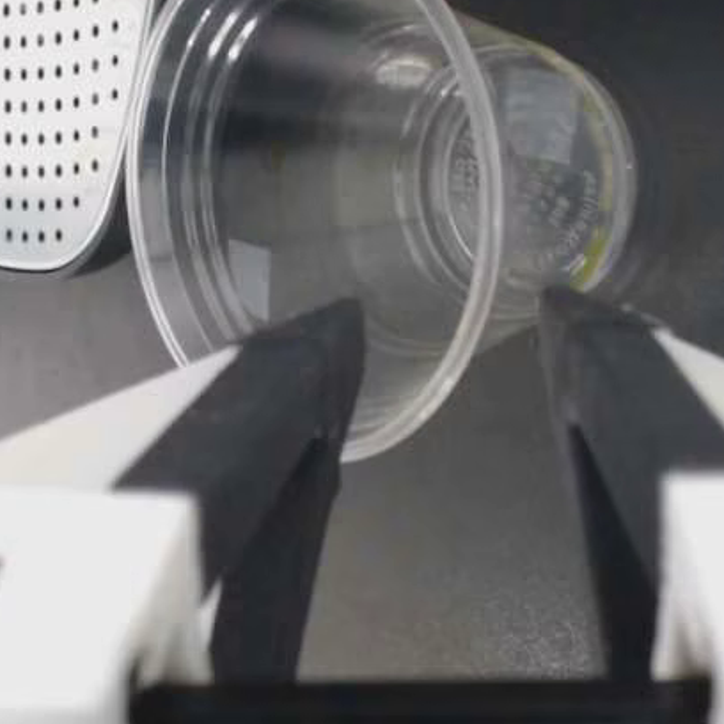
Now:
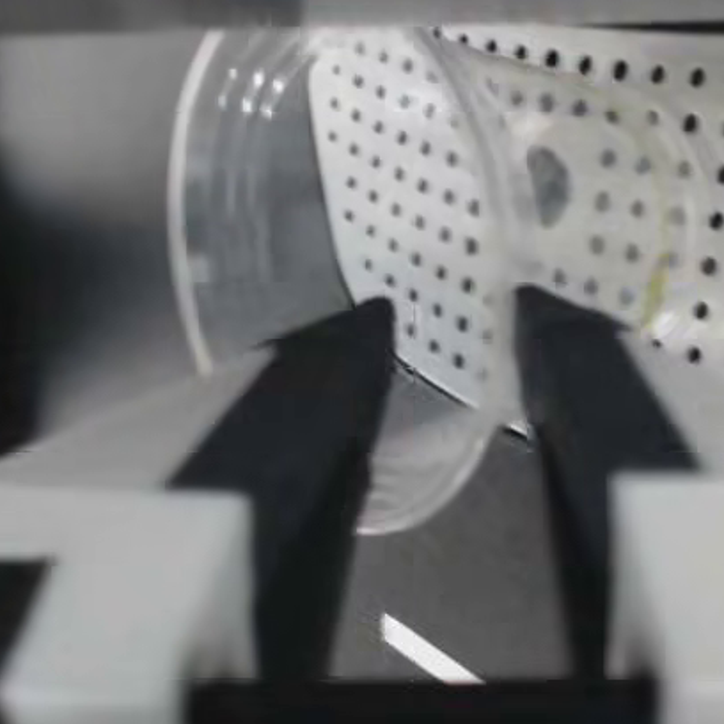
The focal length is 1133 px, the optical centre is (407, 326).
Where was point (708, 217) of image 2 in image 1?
[54, 70]
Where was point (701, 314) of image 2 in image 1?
[60, 140]
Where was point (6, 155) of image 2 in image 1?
out of view
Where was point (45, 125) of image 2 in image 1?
out of view
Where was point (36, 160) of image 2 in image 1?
out of view
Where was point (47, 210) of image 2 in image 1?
out of view
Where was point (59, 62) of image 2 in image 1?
out of view
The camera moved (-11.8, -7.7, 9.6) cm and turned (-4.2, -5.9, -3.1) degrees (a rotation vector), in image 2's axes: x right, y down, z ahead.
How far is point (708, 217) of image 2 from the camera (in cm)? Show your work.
Match in image 1: (54, 70)
Lens distortion: small
With the camera's turn undone = (54, 70) rotated by (4.2, 5.9, 3.1) degrees = (189, -27)
Disparity in x = 189 - 708 = -519 px
Pixels from centre = 189 - 407 = -218 px
Depth = (focal length * move right - pixels from centre * move ahead) / disparity = (1133 * (-11.8) - (-218) * 9.6) / (-519) = (-13369.4 - (-2092.8)) / (-519) = -11276.6 / (-519) = 21.7 cm
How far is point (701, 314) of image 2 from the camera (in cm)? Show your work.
Match in image 1: (60, 140)
Lens distortion: small
With the camera's turn undone = (60, 140) rotated by (4.2, 5.9, 3.1) degrees = (192, 44)
Disparity in x = 192 - 701 = -509 px
Pixels from centre = 192 - 407 = -215 px
Depth = (focal length * move right - pixels from centre * move ahead) / disparity = (1133 * (-11.8) - (-215) * 9.6) / (-509) = (-13369.4 - (-2064)) / (-509) = -11305.4 / (-509) = 22.2 cm
